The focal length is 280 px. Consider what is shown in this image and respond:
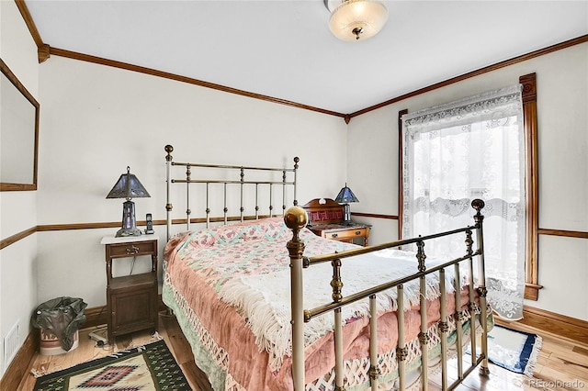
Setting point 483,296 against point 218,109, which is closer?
point 483,296

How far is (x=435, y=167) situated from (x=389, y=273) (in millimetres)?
1986

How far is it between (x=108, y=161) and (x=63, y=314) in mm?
1318

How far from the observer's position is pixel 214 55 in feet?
8.16

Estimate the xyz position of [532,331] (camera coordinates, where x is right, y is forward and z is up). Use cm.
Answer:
(206, 240, -118)

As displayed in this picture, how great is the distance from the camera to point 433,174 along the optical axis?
313 centimetres

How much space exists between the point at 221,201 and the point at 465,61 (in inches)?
112

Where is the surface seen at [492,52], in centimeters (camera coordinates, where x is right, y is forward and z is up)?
(175, 244, 126)

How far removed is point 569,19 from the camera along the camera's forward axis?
6.55 feet

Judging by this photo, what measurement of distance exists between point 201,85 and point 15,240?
6.96ft

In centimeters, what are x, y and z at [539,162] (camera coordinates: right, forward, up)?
(215, 243, 29)

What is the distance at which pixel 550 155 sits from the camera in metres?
2.37

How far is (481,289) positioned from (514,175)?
1.36 metres

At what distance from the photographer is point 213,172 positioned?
3.13m

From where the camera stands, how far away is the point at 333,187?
4.18m

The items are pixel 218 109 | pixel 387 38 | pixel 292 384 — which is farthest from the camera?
pixel 218 109

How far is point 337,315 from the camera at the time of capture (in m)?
0.99

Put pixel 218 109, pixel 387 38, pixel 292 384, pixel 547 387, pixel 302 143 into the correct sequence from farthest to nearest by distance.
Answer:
pixel 302 143 > pixel 218 109 > pixel 387 38 > pixel 547 387 > pixel 292 384

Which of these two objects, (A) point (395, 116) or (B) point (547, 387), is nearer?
(B) point (547, 387)

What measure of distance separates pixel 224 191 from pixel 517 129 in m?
2.96

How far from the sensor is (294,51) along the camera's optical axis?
7.94 feet

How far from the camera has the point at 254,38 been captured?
220cm

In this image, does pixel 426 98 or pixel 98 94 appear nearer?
pixel 98 94
